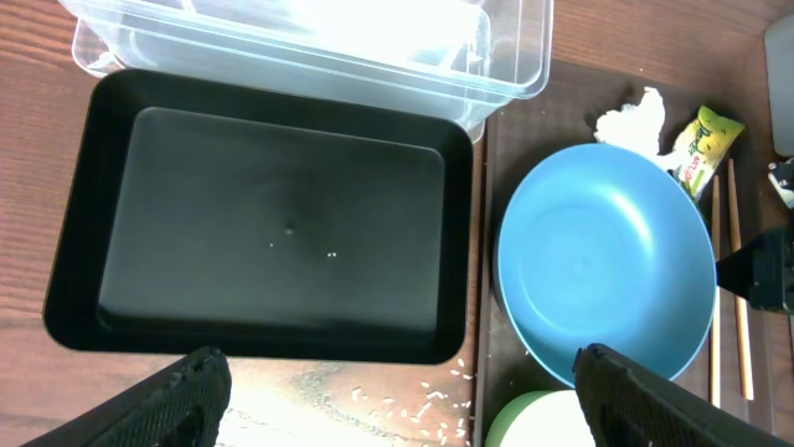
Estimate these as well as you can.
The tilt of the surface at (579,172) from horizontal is 53°.
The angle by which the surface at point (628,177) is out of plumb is 32°.
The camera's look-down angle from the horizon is 75°.
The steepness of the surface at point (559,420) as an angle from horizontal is 14°.
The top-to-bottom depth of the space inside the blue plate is 4.4 cm.
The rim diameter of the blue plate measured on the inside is 19.0 cm.
